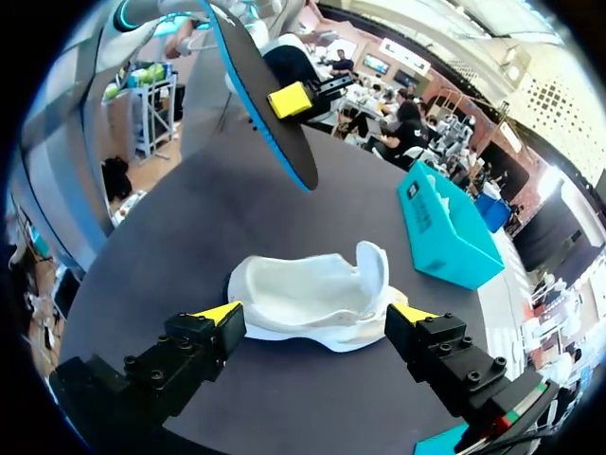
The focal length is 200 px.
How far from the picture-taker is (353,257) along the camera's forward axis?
403 millimetres

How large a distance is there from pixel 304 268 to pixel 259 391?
18.3 cm

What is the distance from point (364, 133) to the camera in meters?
2.14

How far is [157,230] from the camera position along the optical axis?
0.911 ft

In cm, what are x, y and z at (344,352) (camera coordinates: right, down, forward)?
(4.3, 18.5, 26.9)

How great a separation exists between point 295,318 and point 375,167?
68.4cm

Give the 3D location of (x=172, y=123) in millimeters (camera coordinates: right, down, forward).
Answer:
(-1529, -1167, 1473)

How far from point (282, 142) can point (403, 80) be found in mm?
7569

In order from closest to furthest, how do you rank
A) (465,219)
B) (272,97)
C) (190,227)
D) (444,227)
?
(272,97) → (190,227) → (444,227) → (465,219)

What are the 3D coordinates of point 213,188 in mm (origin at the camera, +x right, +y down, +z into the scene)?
(-225, -99, 388)

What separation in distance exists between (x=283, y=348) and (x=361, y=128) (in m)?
2.57

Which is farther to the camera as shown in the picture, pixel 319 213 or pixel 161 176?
pixel 161 176

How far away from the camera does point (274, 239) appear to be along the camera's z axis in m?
0.36

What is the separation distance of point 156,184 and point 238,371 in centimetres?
41.1

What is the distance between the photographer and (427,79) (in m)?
4.47

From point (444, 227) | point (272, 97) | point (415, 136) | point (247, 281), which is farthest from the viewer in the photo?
point (415, 136)

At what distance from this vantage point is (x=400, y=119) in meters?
1.63

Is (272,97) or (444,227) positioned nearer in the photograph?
(272,97)

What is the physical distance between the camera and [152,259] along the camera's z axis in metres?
0.25

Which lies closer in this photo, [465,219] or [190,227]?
[190,227]

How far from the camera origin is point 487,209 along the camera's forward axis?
7.088ft

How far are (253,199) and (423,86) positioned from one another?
757.8 cm

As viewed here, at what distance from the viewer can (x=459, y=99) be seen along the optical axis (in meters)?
4.36
